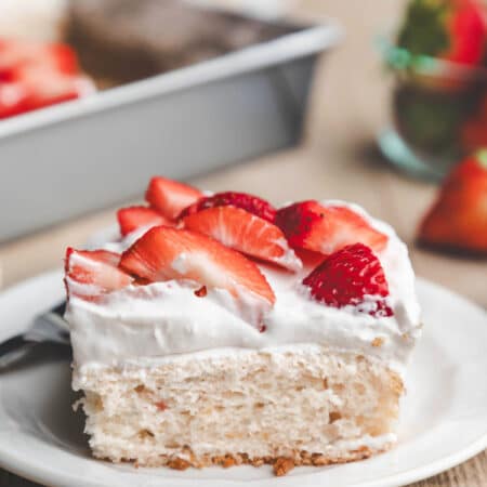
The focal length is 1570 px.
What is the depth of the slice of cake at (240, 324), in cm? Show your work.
Endpoints: (66, 320), (419, 320)
True size ≈ 8.4 cm
Size in pixels = 419 - 66 = 353 px
Distance from the camera = focal length * true size / size in pixels = 1570 * 8.4 / 353 = 37.4 cm
